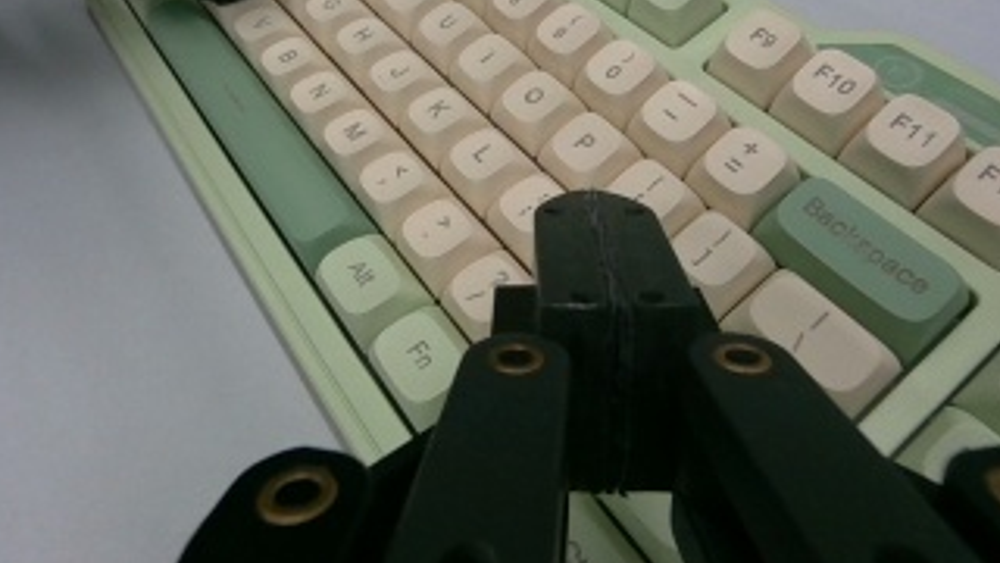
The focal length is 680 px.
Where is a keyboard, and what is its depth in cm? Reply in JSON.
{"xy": [479, 54], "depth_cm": 17.1}
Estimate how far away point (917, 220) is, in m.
0.131
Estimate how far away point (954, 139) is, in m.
0.129
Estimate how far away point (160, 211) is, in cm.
19.6
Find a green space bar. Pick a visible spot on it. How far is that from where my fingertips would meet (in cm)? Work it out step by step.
Where the fingertips would meet: pixel (583, 255), depth ≈ 11.2 cm
Green space bar: pixel (317, 214), depth ≈ 15.3 cm
Forward = object depth - fingertip depth = 15.3 - 11.2 = 4.1 cm
Right of the fingertips ≈ -5.7 cm
Down from the fingertips ≈ -0.6 cm
Total distance = sqrt(forward^2 + right^2 + down^2) = sqrt(4.1^2 + (-5.7)^2 + (-0.6)^2) = 7.0 cm
